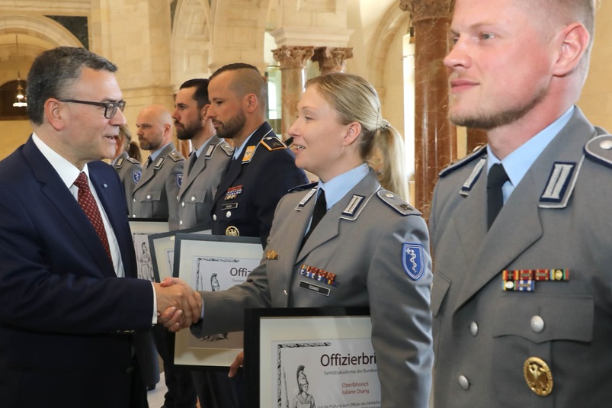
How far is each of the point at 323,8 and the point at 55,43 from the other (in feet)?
30.3

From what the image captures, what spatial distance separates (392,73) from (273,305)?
13.9 metres

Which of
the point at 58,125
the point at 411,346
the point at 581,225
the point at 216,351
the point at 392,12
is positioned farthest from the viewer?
the point at 392,12

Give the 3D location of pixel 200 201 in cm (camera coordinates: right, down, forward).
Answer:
(-62, -1, 380)

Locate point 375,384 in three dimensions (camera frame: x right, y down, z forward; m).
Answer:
(0.18, 0.48, 1.69)

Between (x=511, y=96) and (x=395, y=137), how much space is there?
0.94 m

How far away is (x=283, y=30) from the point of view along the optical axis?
8.54m

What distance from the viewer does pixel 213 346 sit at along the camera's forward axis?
2.38 m

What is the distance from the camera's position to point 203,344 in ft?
7.80

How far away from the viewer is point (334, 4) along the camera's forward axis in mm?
8875

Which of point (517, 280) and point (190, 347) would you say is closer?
point (517, 280)

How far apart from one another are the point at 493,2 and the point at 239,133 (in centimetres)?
222

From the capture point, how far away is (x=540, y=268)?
3.57ft

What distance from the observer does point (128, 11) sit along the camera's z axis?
48.3 ft

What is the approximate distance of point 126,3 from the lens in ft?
48.3

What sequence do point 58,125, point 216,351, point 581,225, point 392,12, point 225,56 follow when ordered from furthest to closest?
point 392,12
point 225,56
point 216,351
point 58,125
point 581,225

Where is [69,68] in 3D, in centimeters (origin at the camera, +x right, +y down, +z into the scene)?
(-71, -41, 197)

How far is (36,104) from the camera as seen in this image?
1.96 m

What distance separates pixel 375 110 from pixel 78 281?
1036mm

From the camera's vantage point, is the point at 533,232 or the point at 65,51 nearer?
the point at 533,232

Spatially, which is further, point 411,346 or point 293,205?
point 293,205

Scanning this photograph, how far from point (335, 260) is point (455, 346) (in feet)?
2.04

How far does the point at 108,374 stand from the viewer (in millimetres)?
1857
